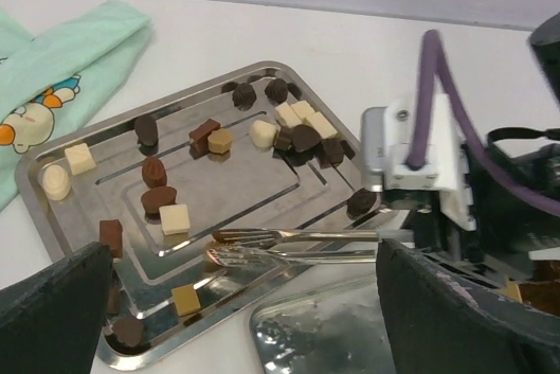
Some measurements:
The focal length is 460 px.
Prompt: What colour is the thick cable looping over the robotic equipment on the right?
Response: The cable is purple.

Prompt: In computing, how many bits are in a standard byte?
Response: Eight bits

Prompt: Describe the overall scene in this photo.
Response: Dark, brown and pale chocolate-like sweets are scattered on a shiny metal tray on a table. Metal tongs reach over the tray from robotic equipment on the right, and a printed cloth lies at the upper left.

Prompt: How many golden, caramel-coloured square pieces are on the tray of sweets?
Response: Two

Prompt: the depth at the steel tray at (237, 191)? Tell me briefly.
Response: 48.7 cm, roughly.

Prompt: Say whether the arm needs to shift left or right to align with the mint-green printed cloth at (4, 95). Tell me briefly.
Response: For the mint-green printed cloth at (4, 95), it's left.

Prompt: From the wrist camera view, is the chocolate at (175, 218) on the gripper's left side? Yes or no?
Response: yes

